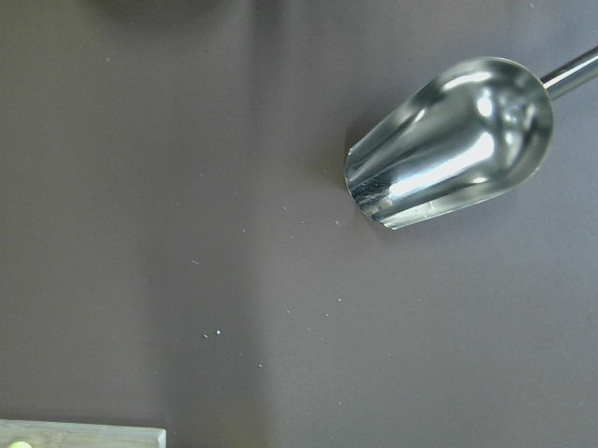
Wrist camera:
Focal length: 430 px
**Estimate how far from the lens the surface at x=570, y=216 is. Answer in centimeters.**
34.4

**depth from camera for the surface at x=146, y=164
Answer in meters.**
0.346

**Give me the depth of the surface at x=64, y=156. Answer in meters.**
0.346

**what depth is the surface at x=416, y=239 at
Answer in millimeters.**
347

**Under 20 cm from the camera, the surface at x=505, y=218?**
no

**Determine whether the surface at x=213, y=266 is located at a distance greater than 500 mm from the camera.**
no

